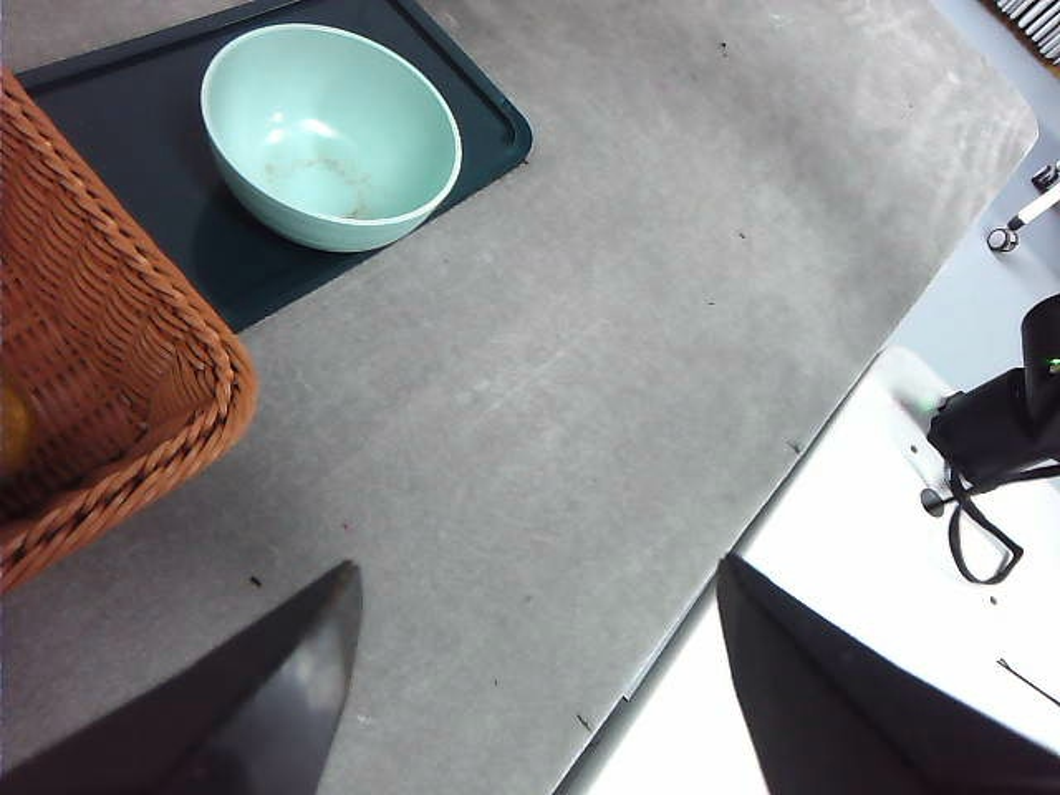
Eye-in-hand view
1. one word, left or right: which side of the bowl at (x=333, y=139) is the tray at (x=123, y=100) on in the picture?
Left.
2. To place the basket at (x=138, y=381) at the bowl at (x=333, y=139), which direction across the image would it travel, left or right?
Right.
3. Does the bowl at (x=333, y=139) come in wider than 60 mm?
Yes.
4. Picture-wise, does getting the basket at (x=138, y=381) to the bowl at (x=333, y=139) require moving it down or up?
Up.
